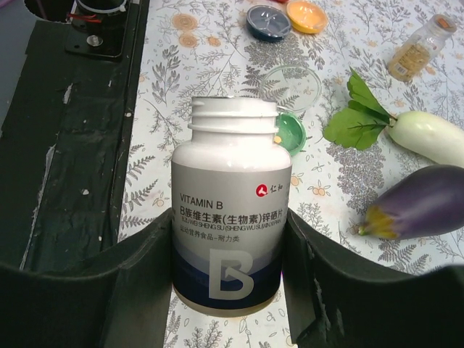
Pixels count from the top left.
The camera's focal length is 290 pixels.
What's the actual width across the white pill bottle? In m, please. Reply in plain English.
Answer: Close to 0.045 m.
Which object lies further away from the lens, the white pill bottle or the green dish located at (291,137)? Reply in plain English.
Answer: The more distant is the green dish.
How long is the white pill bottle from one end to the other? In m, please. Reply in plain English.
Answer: I make the white pill bottle about 0.084 m.
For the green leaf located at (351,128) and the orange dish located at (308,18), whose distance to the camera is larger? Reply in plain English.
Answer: The orange dish is the more distant one.
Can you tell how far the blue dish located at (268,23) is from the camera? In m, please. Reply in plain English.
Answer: Somewhere near 0.452 m.
